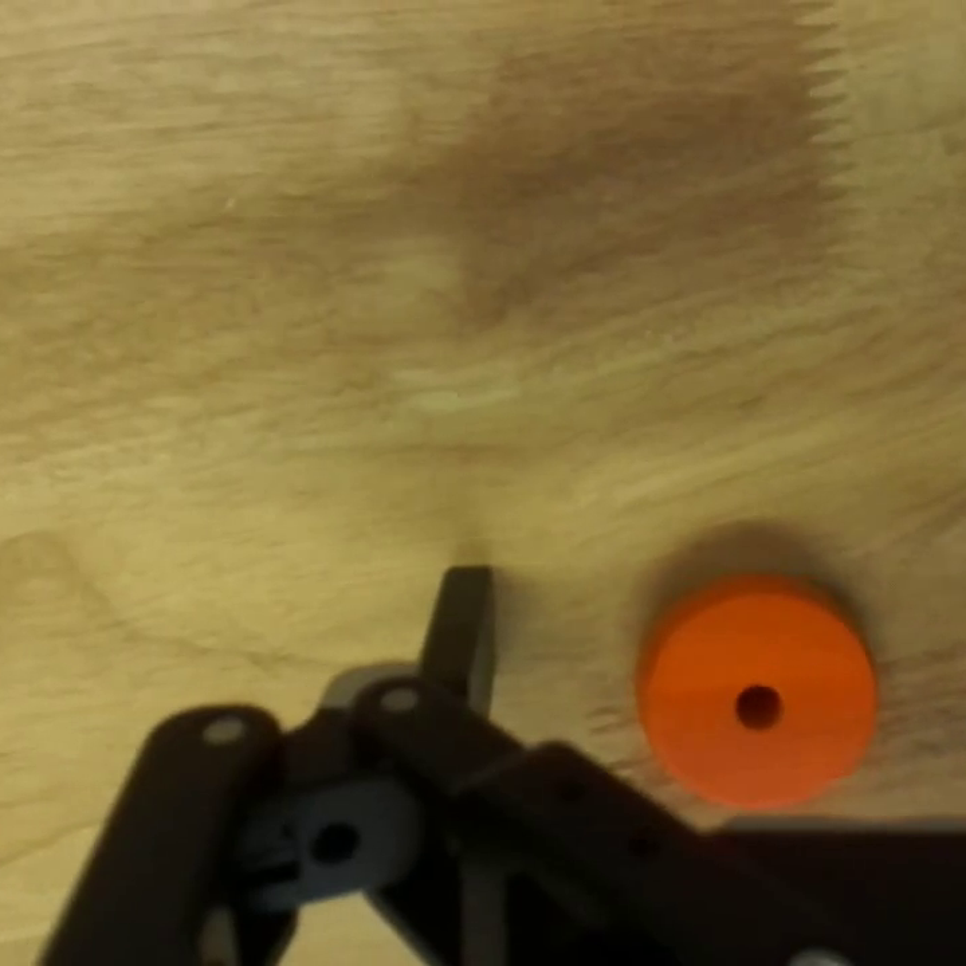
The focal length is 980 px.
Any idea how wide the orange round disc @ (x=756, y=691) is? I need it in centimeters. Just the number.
3.6
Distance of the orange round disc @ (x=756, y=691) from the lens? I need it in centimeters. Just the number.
15.5
